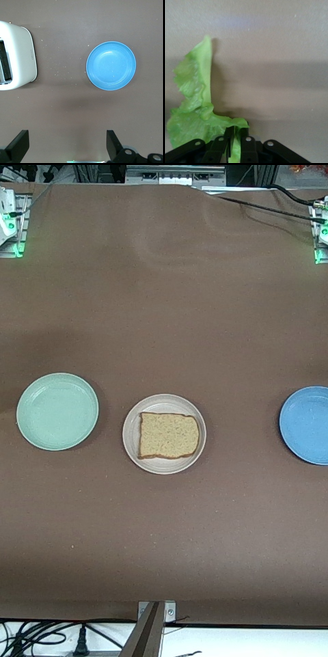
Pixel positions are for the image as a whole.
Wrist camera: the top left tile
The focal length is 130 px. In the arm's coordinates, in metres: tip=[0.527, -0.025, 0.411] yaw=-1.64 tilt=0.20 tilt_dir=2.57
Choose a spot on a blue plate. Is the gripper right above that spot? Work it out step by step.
Blue plate: at (111, 65)
Where the gripper would land: (83, 72)
Gap right in the picture ≈ 0.117 m
Gap up in the picture ≈ 0.028 m
Picture right, in the arm's axes = (cos(yaw), sin(yaw)) = (cos(-1.64), sin(-1.64)) = (-0.069, -0.998)
Picture up, in the arm's axes = (-sin(yaw), cos(yaw)) = (0.998, -0.069)
Move = gap right * picture right + gap up * picture up = 0.117 * (-0.069, -0.998) + 0.028 * (0.998, -0.069) = (0.020, -0.119) m
Target = tip + move = (0.527, -0.025) + (0.020, -0.119) = (0.547, -0.144) m
Length of the move = sqrt(0.020^2 + (-0.119)^2) = 0.121 m
Lined up (within 0.02 m)? 0.121 >= 0.02, so no
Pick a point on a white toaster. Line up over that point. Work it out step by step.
White toaster: at (21, 51)
Where the gripper would land: (83, 72)
Gap right in the picture ≈ -0.204 m
Gap up in the picture ≈ 0.097 m
Picture right, in the arm's axes = (cos(yaw), sin(yaw)) = (cos(-1.64), sin(-1.64)) = (-0.069, -0.998)
Picture up, in the arm's axes = (-sin(yaw), cos(yaw)) = (0.998, -0.069)
Move = gap right * picture right + gap up * picture up = -0.204 * (-0.069, -0.998) + 0.097 * (0.998, -0.069) = (0.111, 0.197) m
Target = tip + move = (0.527, -0.025) + (0.111, 0.197) = (0.638, 0.172) m
Length of the move = sqrt(0.111^2 + 0.197^2) = 0.226 m
Lined up to begin with (within 0.02 m)? 0.226 >= 0.02, so no
